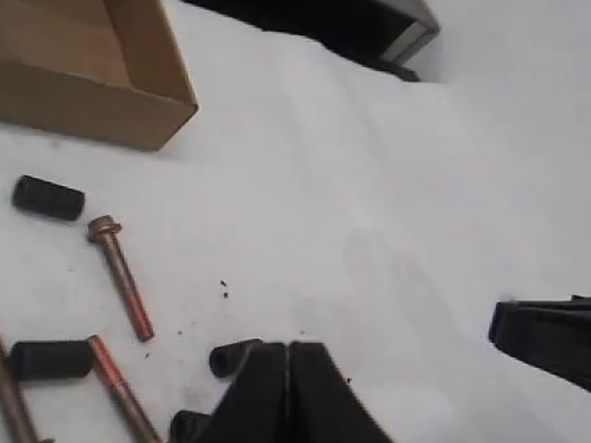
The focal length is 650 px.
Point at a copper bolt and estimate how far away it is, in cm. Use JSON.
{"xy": [103, 228], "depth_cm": 36.4}
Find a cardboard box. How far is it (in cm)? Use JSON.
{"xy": [38, 20], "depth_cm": 45.2}
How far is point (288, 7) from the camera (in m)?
0.77
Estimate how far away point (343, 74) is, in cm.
76.7
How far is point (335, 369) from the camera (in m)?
0.10
